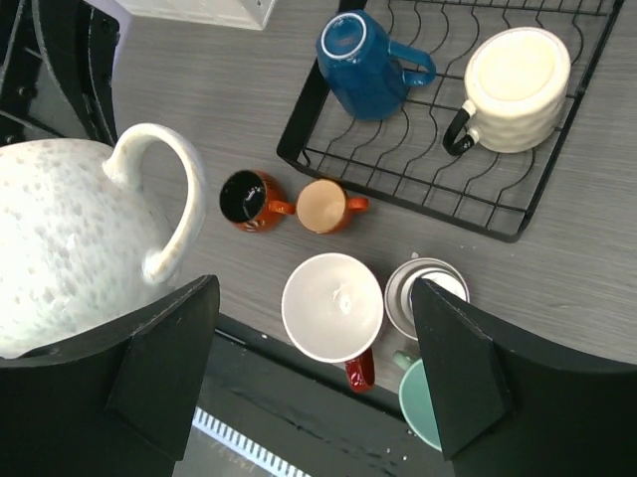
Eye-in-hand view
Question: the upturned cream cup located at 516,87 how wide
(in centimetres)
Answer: Approximately 8.9 centimetres

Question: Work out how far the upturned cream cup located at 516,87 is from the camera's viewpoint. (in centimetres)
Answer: Approximately 32.7 centimetres

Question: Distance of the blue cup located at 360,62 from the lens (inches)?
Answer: Approximately 14.7 inches

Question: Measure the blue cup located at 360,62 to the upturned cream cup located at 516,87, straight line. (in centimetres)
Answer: Approximately 14.2 centimetres

